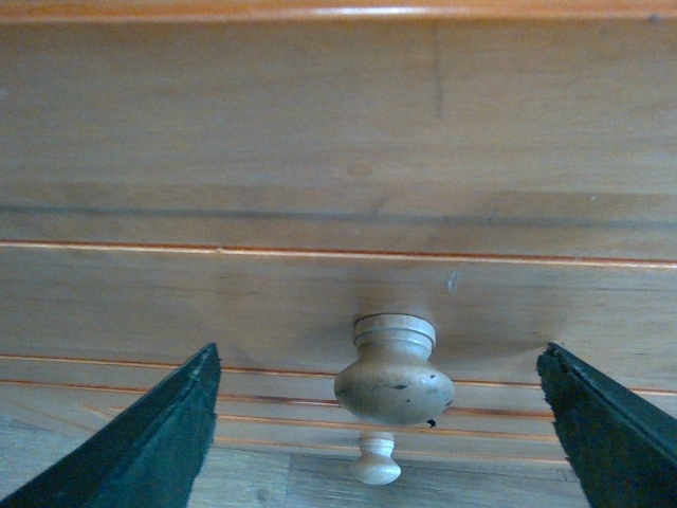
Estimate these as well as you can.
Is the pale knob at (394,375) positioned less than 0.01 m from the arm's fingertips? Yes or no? No.
